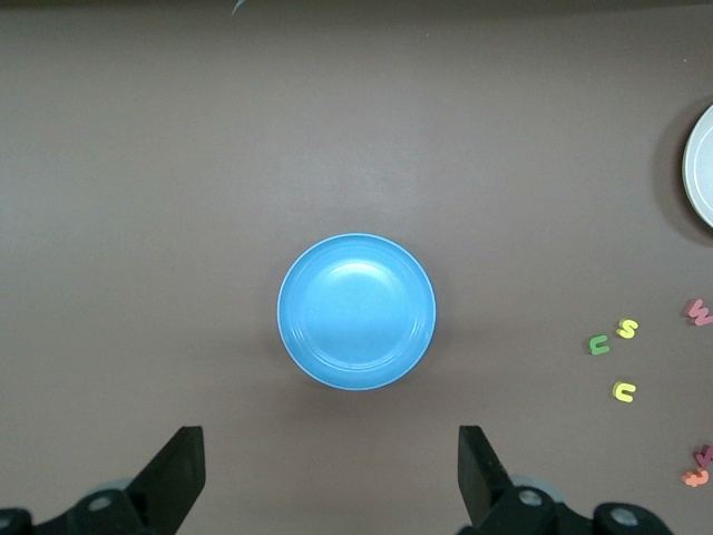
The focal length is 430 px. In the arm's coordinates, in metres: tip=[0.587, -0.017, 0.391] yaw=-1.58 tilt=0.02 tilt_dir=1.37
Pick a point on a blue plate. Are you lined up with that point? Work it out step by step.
Blue plate: pixel (354, 301)
Spot straight below the gripper: (357, 295)
Gap right in the image: about -0.003 m
Gap up in the image: about -0.008 m
Image right, in the arm's axes = (cos(yaw), sin(yaw)) = (cos(-1.58), sin(-1.58)) = (-0.009, -1.000)
Image up, in the arm's axes = (-sin(yaw), cos(yaw)) = (1.000, -0.009)
Move = gap right * image right + gap up * image up = -0.003 * (-0.009, -1.000) + (-0.008) * (1.000, -0.009) = (-0.008, 0.003) m
New position = tip + move = (0.587, -0.017) + (-0.008, 0.003) = (0.579, -0.014) m
Distance to move = sqrt((-0.008)^2 + 0.003^2) = 0.009 m
Lined up (within 0.02 m)? 0.009 < 0.02, so yes
